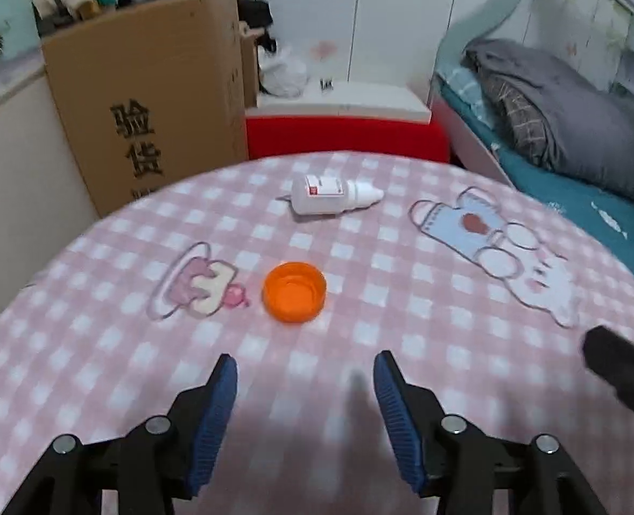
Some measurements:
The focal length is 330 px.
1. Give a pixel on a pink checked cloth, and its distance along the optical axis in centimetres. (Use "not visible" if it's out of view.)
(85, 348), 13.6cm
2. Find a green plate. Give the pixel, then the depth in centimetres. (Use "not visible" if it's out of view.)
not visible
3. Find the orange bottle cap. Give the pixel, then the depth in centimetres. (Use "not visible" if it's out of view.)
(295, 291), 15.5cm
4. Which has the lower depth value, the tall cardboard box near (155, 96) or the surface at (324, 69)? (Use "not visible" if it's out of view.)
the tall cardboard box near (155, 96)
5. Can you tell me which is farther away, the grey blanket near (564, 128) or the surface at (305, 78)? (Use "not visible" if it's out of view.)
the surface at (305, 78)
